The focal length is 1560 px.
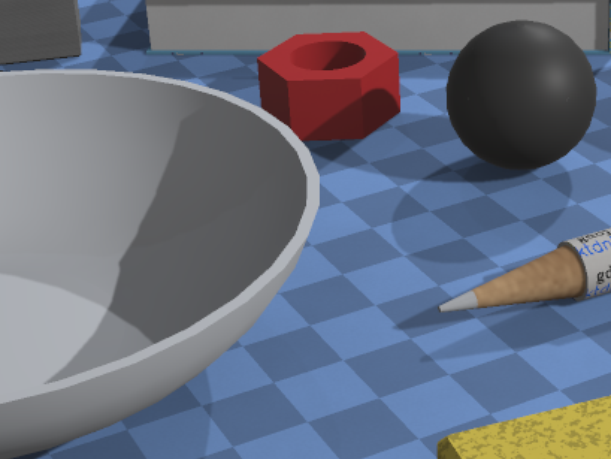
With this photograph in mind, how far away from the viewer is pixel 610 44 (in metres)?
0.525

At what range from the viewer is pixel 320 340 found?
15.02 inches

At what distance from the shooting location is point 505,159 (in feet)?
1.446

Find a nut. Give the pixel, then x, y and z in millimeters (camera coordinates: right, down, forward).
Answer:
[330,93], at (8, -41, 474)

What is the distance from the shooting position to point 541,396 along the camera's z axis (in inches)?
13.96

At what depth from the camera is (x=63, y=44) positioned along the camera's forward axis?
554mm

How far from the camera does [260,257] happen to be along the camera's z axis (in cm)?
37.7

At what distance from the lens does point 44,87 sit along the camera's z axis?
438 mm
